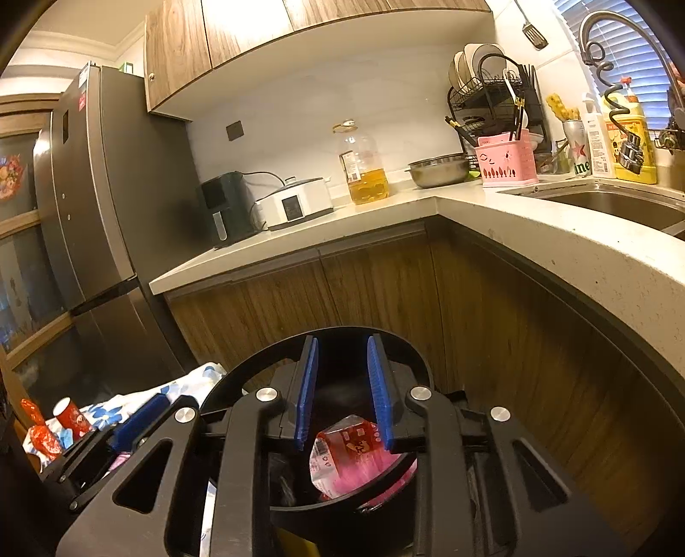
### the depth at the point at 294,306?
~77.7cm

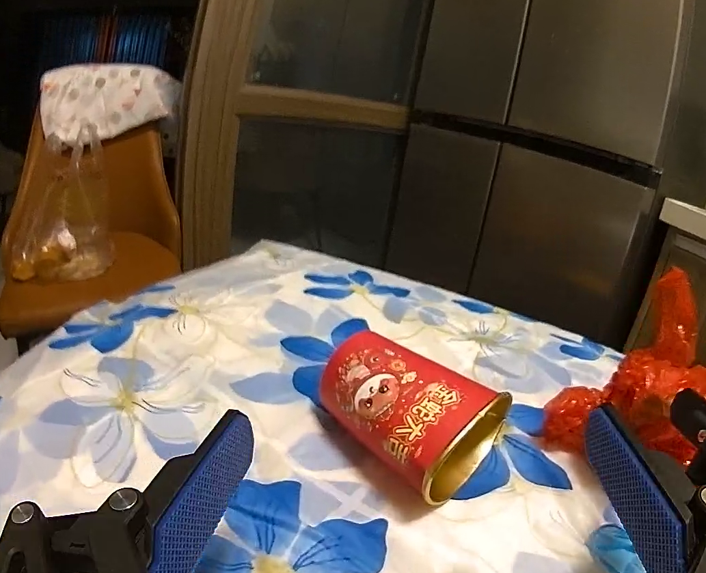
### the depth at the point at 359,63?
~106.6cm

